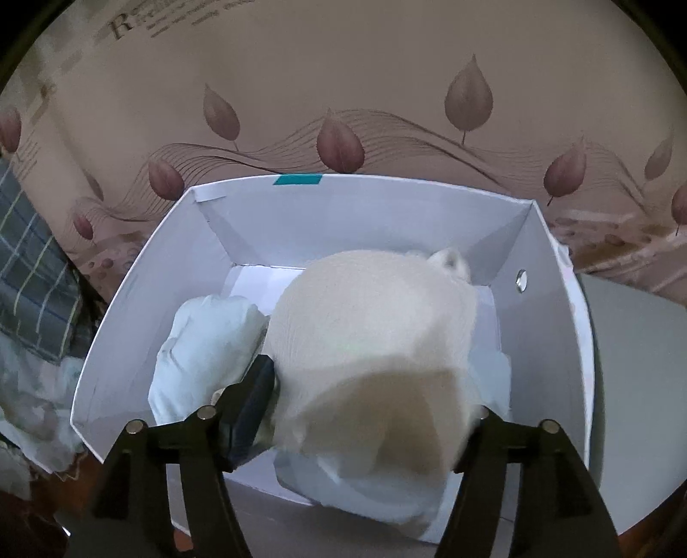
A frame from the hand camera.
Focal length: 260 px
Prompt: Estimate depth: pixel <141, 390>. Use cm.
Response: The depth is 16.1 centimeters.

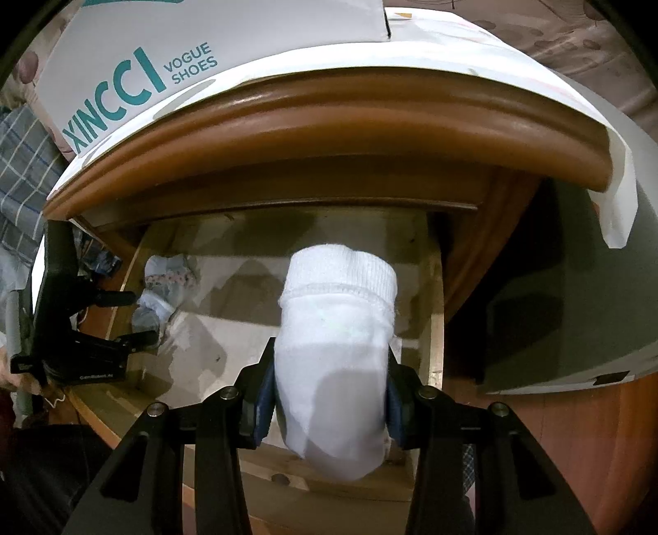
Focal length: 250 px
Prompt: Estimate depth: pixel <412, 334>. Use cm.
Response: The depth is 23.6 centimeters.

